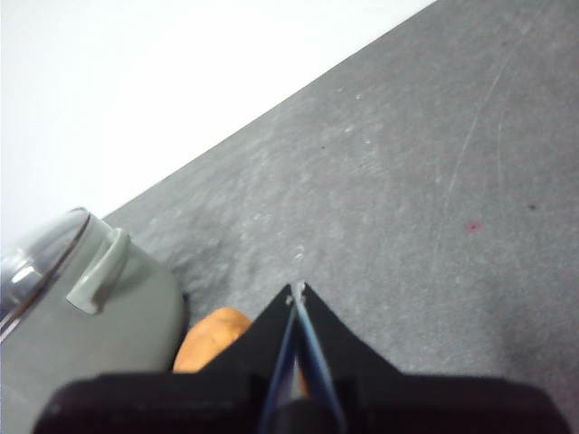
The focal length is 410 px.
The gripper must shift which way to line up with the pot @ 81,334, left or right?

Left, judging by the image.

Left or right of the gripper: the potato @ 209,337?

I'd say left.

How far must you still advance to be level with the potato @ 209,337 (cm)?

About 9.5 centimeters.

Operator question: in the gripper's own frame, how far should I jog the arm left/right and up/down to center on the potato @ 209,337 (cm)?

It's 5.4 centimeters left and 9.1 centimeters down in the gripper's frame.

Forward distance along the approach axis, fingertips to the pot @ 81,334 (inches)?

Approx. 5.3 inches.

